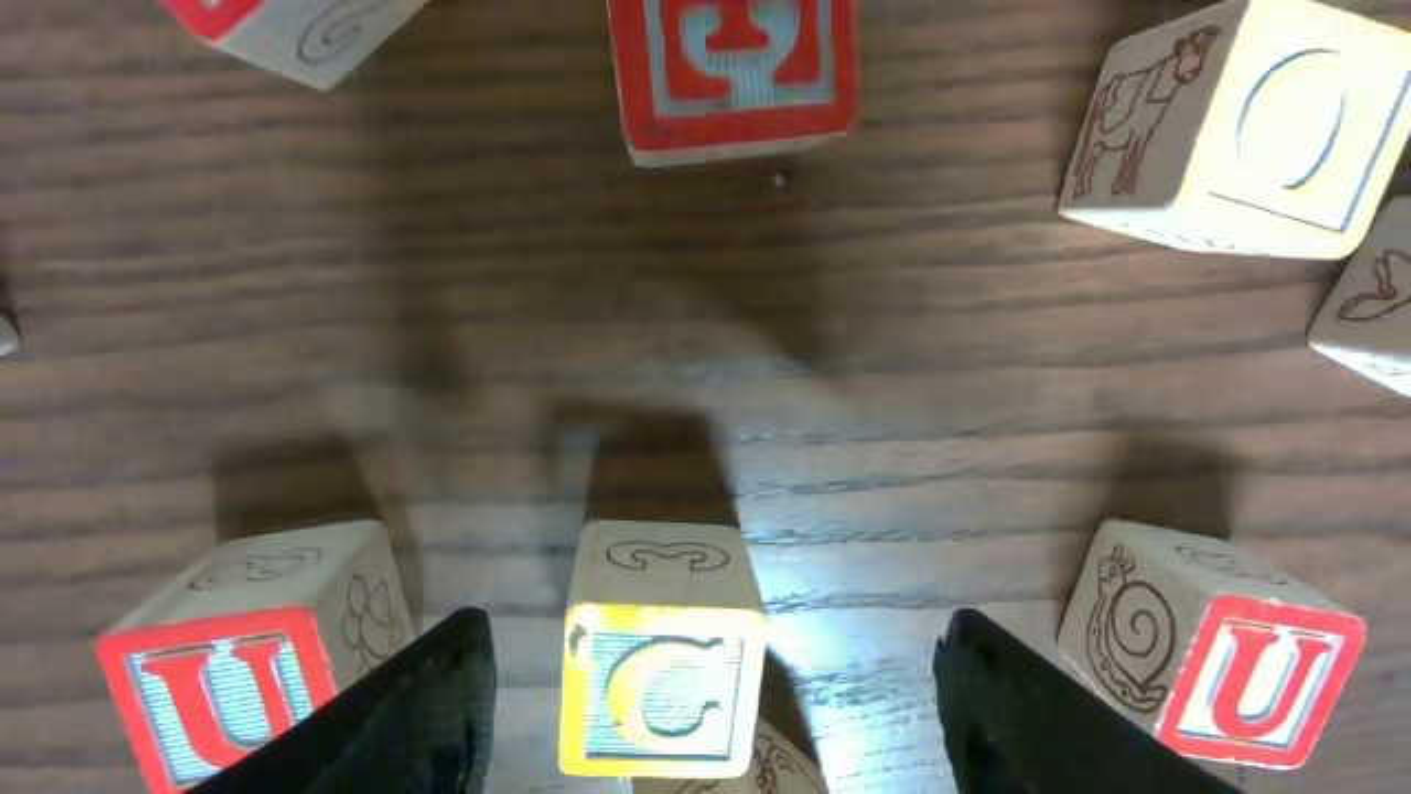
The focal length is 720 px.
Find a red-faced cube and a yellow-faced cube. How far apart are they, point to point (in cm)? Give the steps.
Red-faced cube: pixel (737, 67), depth ≈ 8.8 cm
Yellow-faced cube: pixel (664, 627), depth ≈ 10.5 cm
Difference in the image plane ≈ 7.5 cm
Depth difference = 10.5 - 8.8 = 1.7 cm
Straight-line distance = √(difference in the image plane² + depth difference²) = √(7.5² + 1.7²) = 7.7 cm
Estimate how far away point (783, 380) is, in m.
0.129
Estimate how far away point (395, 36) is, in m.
0.110
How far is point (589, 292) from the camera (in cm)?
12.2
